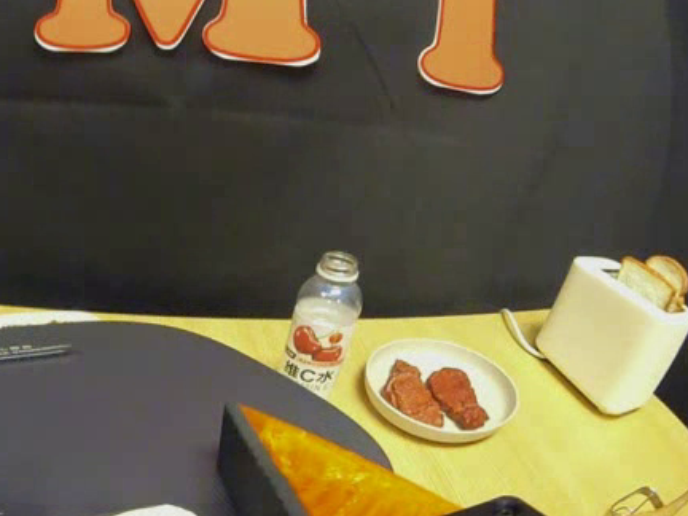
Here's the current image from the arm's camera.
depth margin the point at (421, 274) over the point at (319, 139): 0.161 meters
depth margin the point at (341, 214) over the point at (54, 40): 0.243 meters
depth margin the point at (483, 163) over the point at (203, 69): 0.206 meters
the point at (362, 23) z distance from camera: 0.619 meters
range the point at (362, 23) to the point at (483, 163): 0.302 meters
